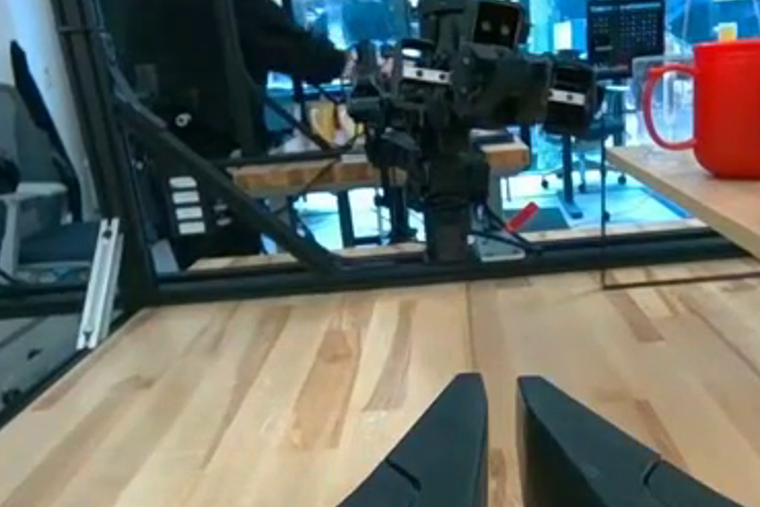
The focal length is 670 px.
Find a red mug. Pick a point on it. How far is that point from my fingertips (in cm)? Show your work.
Where the fingertips would meet: at (517, 404), depth ≈ 10.9 cm
Red mug: at (736, 143), depth ≈ 45.4 cm
Ahead = object depth − fingertip depth = 45.4 − 10.9 = 34.5 cm
Right of the fingertips ≈ 18.3 cm
Down from the fingertips ≈ -11.8 cm
Distance = √(ahead² + right² + down²) = √(34.5² + 18.3² + (-11.8)²) = 40.8 cm
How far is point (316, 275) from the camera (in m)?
0.776
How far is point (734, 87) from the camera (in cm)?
44.2
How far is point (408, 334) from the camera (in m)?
0.641
